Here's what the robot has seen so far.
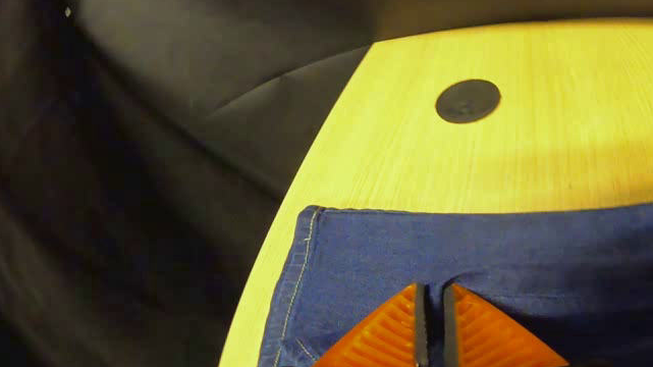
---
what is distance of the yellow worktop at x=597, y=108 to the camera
approx. 0.134 metres

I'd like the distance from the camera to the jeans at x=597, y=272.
approx. 0.095 metres

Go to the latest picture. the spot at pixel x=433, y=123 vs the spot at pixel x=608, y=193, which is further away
the spot at pixel x=433, y=123

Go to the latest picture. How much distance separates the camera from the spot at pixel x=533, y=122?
approx. 0.157 metres

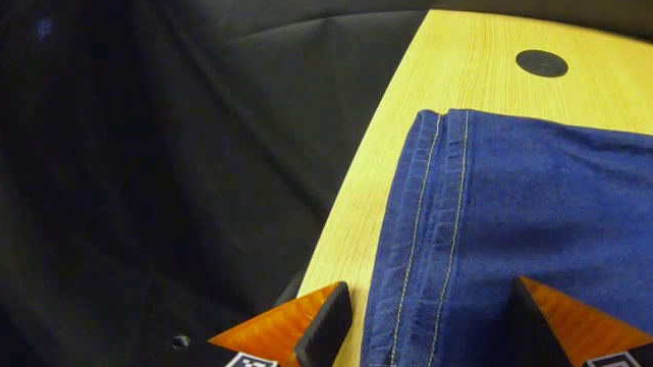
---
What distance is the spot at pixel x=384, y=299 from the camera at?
approx. 0.160 metres

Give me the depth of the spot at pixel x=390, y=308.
approx. 0.156 metres

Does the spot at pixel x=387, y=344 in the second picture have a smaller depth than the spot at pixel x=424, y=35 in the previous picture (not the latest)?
yes

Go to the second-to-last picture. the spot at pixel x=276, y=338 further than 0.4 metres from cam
no

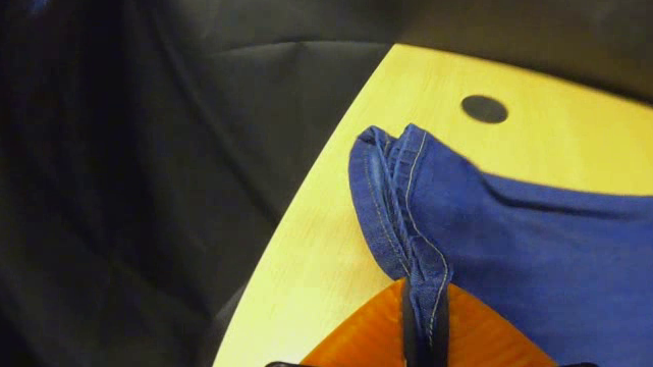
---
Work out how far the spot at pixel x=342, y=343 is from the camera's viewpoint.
approx. 0.094 metres

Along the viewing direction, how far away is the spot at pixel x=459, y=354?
approx. 0.080 metres

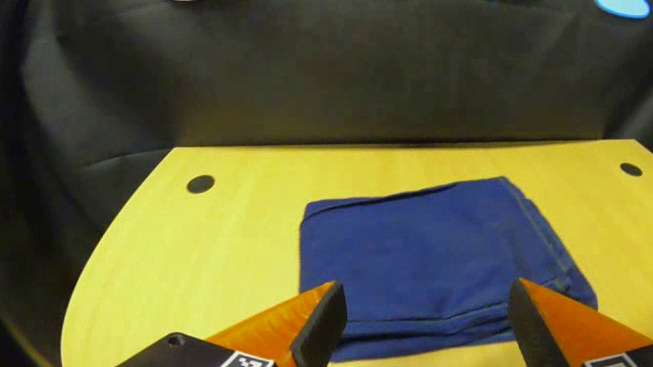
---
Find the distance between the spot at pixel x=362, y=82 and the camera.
approx. 0.505 metres

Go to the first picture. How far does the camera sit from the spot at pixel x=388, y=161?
approx. 0.204 metres

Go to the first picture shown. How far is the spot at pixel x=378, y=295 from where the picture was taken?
approx. 0.150 metres

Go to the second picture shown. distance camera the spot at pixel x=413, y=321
approx. 0.148 metres

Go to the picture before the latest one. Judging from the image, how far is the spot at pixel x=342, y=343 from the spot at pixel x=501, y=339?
approx. 0.050 metres

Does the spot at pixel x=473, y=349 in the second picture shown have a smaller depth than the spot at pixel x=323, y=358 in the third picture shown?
no

